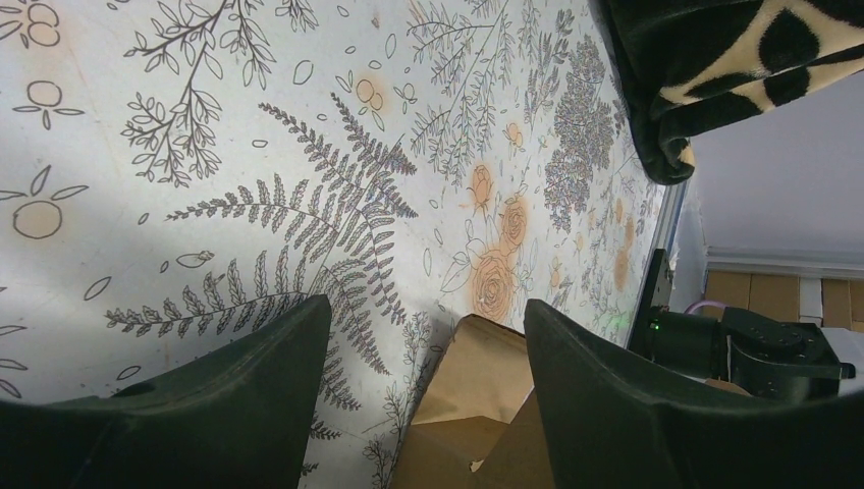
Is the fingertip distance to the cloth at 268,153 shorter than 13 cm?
yes
